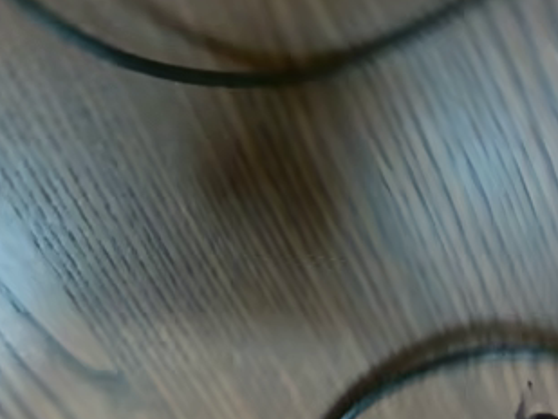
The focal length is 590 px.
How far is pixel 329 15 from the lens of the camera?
0.461ft

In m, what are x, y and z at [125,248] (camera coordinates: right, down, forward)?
(-0.042, 0.011, 0.155)

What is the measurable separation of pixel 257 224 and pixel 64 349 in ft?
0.222

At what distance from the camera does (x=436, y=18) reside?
0.465 feet

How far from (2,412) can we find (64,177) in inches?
3.06

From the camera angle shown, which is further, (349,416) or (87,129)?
(349,416)

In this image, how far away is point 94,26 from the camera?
0.456 ft

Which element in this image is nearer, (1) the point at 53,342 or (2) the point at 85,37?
(2) the point at 85,37

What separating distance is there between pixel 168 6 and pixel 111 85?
2.4cm

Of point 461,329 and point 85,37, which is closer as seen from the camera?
point 85,37

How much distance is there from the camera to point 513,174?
0.153m

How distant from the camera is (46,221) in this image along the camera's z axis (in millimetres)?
153

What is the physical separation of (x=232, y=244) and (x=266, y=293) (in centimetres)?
1.7

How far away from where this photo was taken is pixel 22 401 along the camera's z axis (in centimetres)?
16.8

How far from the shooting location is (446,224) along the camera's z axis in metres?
0.156

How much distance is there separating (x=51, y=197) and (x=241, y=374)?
2.85 inches

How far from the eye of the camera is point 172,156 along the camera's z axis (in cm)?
14.8

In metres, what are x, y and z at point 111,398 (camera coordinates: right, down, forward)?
(-0.050, 0.056, 0.169)

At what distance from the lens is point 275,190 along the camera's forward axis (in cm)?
15.2

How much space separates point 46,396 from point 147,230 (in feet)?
0.205

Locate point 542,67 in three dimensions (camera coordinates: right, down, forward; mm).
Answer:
(62, -34, 146)
